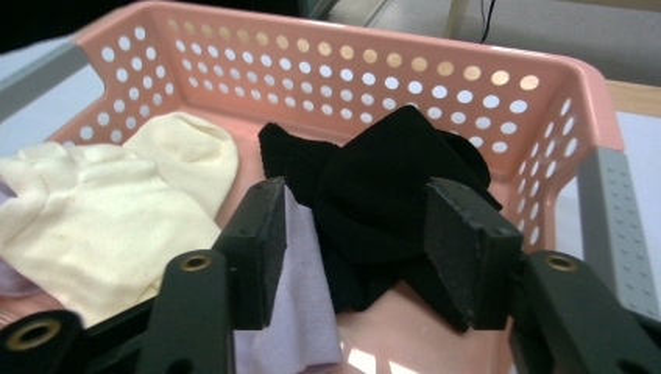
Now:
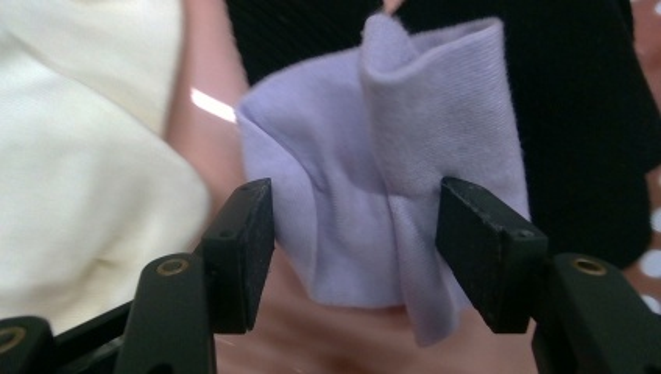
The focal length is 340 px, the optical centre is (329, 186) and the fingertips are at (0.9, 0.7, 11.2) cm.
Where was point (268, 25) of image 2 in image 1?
[281, 165]
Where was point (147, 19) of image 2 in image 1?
[219, 168]
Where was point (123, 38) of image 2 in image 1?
[205, 175]
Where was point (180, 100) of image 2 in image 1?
[226, 206]
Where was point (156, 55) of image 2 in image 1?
[220, 183]
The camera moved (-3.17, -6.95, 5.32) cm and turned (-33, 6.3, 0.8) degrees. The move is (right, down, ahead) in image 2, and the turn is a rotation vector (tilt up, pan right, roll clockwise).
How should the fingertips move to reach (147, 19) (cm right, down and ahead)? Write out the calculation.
In image 1: (219, 168)
Lens distortion: small
With the camera's turn undone = (219, 168) rotated by (33, -6.3, -0.8) degrees = (140, -66)
Disparity in y = -66 − 19 = -85 px
Pixels from centre = -66 − 186 = -252 px
Depth = (focal length × move down − pixels from centre × move ahead) / disparity = (340 × (-6.95) − (-252) × 5.32) / (-85) = (-2363 − (-1340.64)) / (-85) = -1022.36 / (-85) = 12.0 cm
Right of the camera = (x − centre x) × depth / focal length = (147 − 329) × 12.0 / 340 = -6.4 cm
Down from the camera = (y − centre y) × depth / focal length = (19 − 186) × 12.0 / 340 = -5.9 cm
From the fingertips = (right, down, depth) − fingertips = (-6.4, -5.9, 12.0) − (0.9, 0.7, 11.2) = (-7.3, -6.6, 0.8) cm
Would the fingertips close on that exact spot? no
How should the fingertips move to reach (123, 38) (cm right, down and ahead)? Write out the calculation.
In image 1: (205, 175)
Lens distortion: small
With the camera's turn undone = (205, 175) rotated by (33, -6.3, -0.8) degrees = (124, -56)
Disparity in y = -56 − 38 = -94 px
Pixels from centre = -56 − 186 = -242 px
Depth = (focal length × move down − pixels from centre × move ahead) / disparity = (340 × (-6.95) − (-242) × 5.32) / (-94) = (-2363 − (-1287.44)) / (-94) = -1075.56 / (-94) = 11.4 cm
Right of the camera = (x − centre x) × depth / focal length = (123 − 329) × 11.4 / 340 = -6.9 cm
Down from the camera = (y − centre y) × depth / focal length = (38 − 186) × 11.4 / 340 = -5.0 cm
From the fingertips = (right, down, depth) − fingertips = (-6.9, -5.0, 11.4) − (0.9, 0.7, 11.2) = (-7.8, -5.7, 0.2) cm
Would the fingertips close on that exact spot? no
